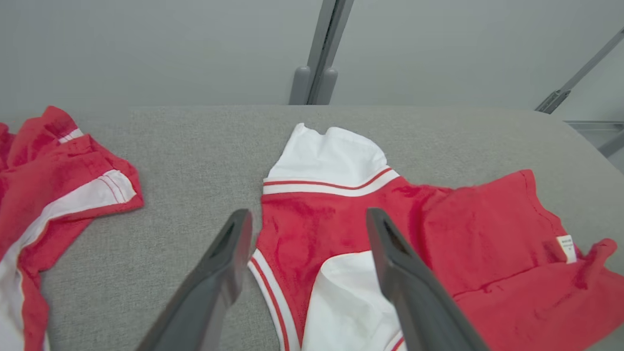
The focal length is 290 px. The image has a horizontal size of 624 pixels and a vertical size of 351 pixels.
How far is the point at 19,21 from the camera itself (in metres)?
0.466

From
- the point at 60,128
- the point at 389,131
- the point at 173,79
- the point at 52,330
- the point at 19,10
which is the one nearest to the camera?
the point at 52,330

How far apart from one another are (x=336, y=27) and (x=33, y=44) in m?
0.565

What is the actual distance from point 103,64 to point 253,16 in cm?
30.4

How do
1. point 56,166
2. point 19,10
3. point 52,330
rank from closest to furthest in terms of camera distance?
1. point 52,330
2. point 56,166
3. point 19,10

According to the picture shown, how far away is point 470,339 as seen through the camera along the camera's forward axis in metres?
0.059

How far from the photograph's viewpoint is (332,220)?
26.4 centimetres

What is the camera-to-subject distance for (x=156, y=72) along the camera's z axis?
60.3 cm

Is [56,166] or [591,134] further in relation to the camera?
[591,134]

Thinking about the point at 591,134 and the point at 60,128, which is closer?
the point at 60,128

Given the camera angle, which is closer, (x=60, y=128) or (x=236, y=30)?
(x=60, y=128)

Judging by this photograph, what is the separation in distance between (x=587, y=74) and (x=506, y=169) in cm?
96.0

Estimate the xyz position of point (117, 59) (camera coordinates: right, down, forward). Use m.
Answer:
(-0.373, -0.223, 0.561)

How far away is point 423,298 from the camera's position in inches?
2.78

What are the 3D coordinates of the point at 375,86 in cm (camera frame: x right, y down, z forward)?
(17.2, -24.2, 80.0)

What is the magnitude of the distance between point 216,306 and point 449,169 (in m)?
0.371

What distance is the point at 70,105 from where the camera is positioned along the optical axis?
1.977 ft

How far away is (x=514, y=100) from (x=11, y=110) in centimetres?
140.5

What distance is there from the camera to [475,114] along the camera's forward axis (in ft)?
1.679

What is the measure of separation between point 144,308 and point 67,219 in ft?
0.316

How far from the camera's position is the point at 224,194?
276 millimetres

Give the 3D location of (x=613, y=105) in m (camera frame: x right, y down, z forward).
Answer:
(1.293, -0.304, 1.178)

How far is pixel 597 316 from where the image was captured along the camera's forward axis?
26.4 centimetres
